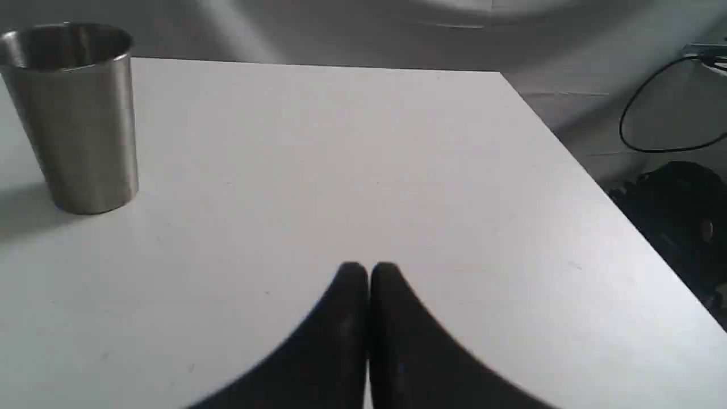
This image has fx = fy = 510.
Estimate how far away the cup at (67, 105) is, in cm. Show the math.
Physical span ≈ 14.1 cm
Endpoints: (64, 22), (72, 212)
Span in pixels = √((72 − 64)² + (212 − 22)²) = 190 px
Depth = focal length × physical span / span in pixels = 510 × 14.1 / 190 = 37.8 cm
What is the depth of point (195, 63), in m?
0.649
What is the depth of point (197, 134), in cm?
50.4
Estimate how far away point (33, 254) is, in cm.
34.6
